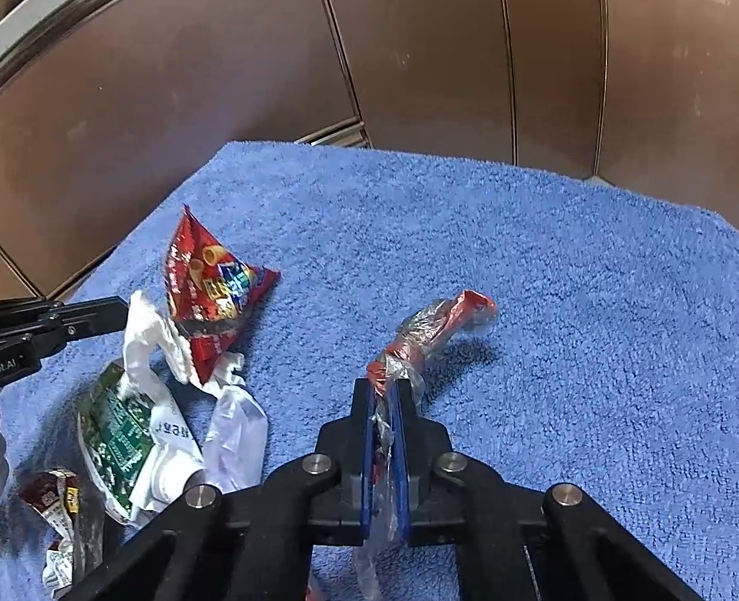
how far away is the point at (661, 491) from the point at (548, 154)
Measure in cm.
Answer:
76.6 cm.
Taking depth into account, what's the distance between the point at (189, 258) and the point at (335, 377)? Measure in cm.
Answer:
10.4 cm.
How far back from the lens is the point at (661, 491)? Measure in cm.
Answer:
10.7 cm.
distance camera the point at (410, 593)
Measure in cm.
Answer:
11.4 cm.
Estimate the distance from the camera to the point at (479, 174). Measure in cm.
Answer:
26.2 cm.
How far into the scene is the point at (335, 377), counting from the camera? Measure in cm.
Answer:
18.8 cm.
